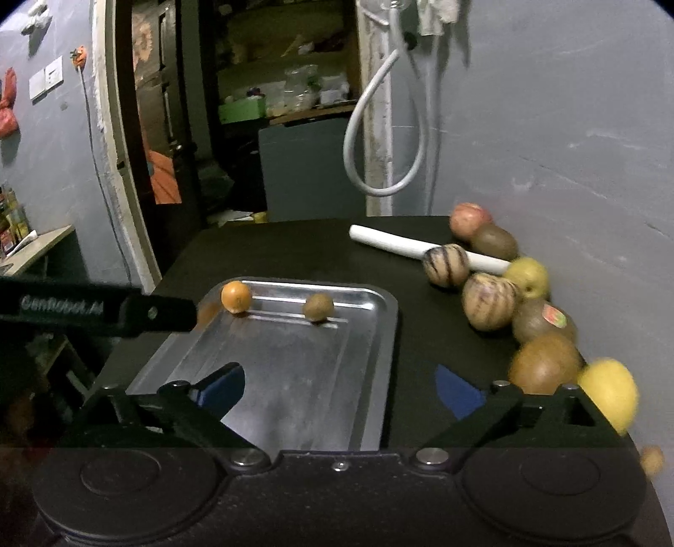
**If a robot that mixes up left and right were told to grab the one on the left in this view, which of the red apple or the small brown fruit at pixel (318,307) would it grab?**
the red apple

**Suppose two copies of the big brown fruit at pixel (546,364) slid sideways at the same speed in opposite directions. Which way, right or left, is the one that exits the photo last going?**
left

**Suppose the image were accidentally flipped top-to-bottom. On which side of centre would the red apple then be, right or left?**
right

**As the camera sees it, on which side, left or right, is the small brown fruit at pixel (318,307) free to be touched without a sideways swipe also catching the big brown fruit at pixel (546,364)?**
left

